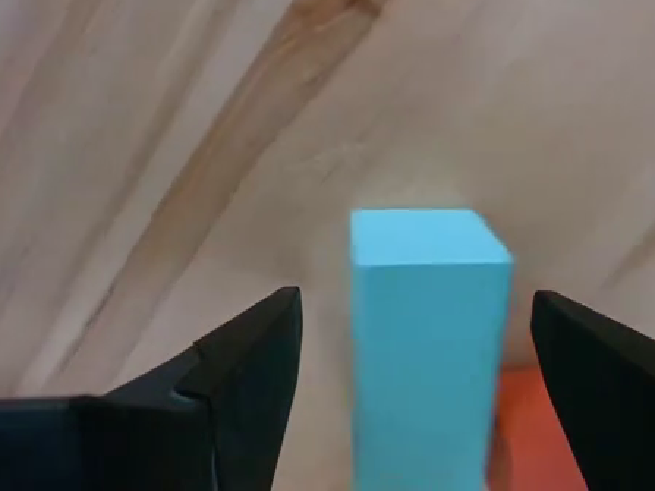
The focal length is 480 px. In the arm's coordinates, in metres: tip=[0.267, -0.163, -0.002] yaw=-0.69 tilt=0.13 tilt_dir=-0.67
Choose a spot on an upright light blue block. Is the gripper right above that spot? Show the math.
Upright light blue block: pixel (428, 336)
Spot straight below the gripper: (432, 314)
Offset right in the picture ≈ -0.006 m
Offset up in the picture ≈ 0.007 m, after correcting for the viewing angle (in raw pixels, the point is below the landing spot)
Picture right, in the arm's axes = (cos(yaw), sin(yaw)) = (cos(-0.69), sin(-0.69)) = (0.771, -0.637)
Picture up, in the arm's axes = (-sin(yaw), cos(yaw)) = (0.637, 0.771)
Move = offset right × picture right + offset up × picture up = -0.006 × (0.771, -0.637) + 0.007 × (0.637, 0.771) = (0.000, 0.009) m
New position = tip + move = (0.267, -0.163) + (0.000, 0.009) = (0.267, -0.154) m
Distance to move = √(0.000² + 0.009²) = 0.009 m
Lined up (within 0.02 m)? 0.009 < 0.02, so yes
